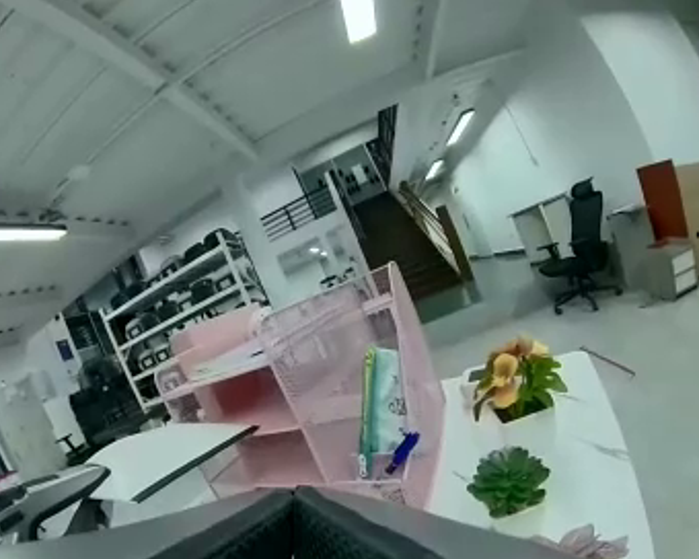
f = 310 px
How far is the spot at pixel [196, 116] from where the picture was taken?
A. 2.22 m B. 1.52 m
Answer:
A. 2.22 m
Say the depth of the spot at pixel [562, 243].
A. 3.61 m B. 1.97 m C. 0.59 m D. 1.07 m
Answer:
A. 3.61 m
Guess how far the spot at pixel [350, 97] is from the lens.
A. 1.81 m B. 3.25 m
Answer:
B. 3.25 m
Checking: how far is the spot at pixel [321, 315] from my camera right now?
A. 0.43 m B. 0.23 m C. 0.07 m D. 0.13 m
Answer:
A. 0.43 m
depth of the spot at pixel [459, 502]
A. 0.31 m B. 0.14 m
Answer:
A. 0.31 m
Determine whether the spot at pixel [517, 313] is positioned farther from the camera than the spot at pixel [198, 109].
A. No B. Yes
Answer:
B. Yes
